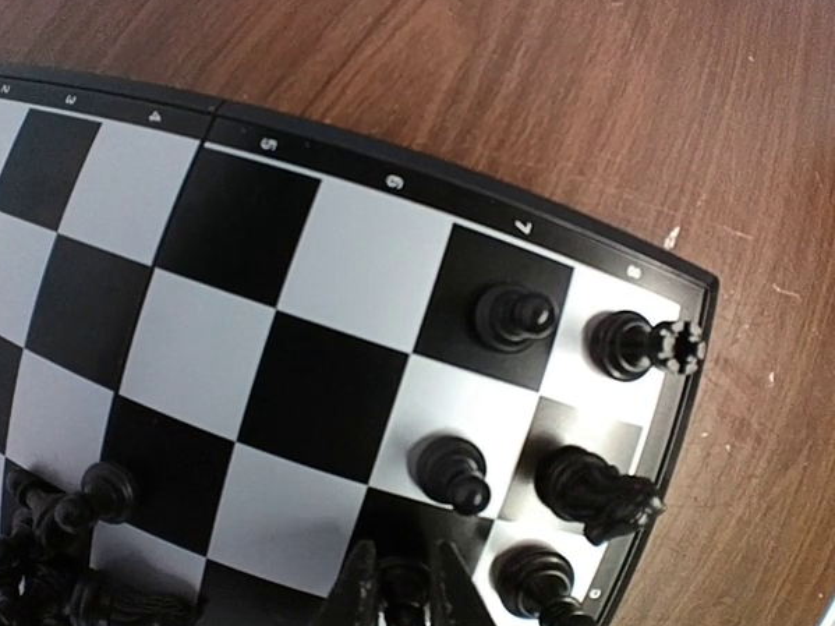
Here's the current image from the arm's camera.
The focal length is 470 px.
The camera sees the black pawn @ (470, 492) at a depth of 83 mm.
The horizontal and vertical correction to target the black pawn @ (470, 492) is 12 mm right and 23 mm up.
